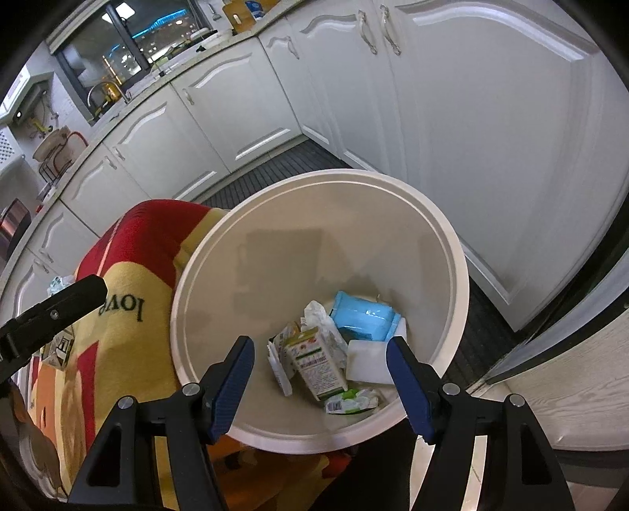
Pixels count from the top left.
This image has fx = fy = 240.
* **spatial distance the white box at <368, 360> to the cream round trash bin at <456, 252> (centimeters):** 23
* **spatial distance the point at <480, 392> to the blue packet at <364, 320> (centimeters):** 36
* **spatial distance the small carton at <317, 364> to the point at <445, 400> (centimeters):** 28
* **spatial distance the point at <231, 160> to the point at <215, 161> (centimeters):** 9
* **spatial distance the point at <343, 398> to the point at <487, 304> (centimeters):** 44
